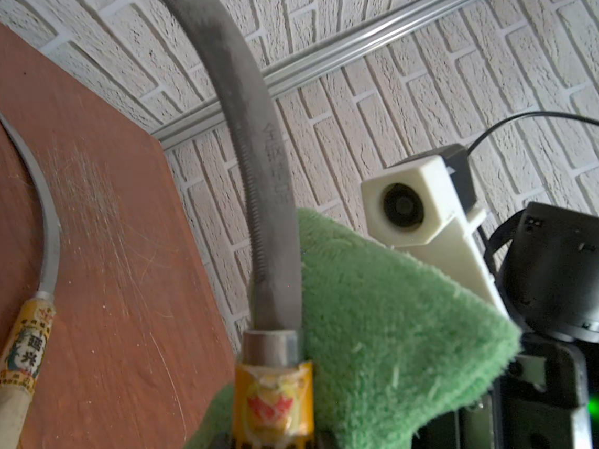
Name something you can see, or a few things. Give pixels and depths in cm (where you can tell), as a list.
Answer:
- green fluffy rag [383, 342]: 7.6 cm
- small sickle [252, 136]

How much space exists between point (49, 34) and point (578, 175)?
80.8cm

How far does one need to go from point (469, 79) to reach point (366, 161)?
226 mm

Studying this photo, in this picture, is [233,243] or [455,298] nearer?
[455,298]

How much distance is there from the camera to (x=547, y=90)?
0.66 meters

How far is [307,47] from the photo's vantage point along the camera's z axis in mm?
666

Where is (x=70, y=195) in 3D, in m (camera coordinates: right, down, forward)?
(-0.223, -0.025, 0.329)

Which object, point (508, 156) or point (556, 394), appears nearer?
point (556, 394)

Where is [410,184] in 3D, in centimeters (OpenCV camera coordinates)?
(4.8, -1.6, 16.1)

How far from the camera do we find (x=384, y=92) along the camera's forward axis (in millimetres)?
678

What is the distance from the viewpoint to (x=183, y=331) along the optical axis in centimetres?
44.8

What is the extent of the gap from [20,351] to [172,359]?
0.22 m

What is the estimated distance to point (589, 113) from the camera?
0.65 meters

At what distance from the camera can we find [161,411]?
1.109 ft

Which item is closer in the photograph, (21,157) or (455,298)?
(455,298)

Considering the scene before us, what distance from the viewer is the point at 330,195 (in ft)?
2.18

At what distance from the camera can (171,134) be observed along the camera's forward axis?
2.201 feet

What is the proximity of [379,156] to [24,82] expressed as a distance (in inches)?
20.87
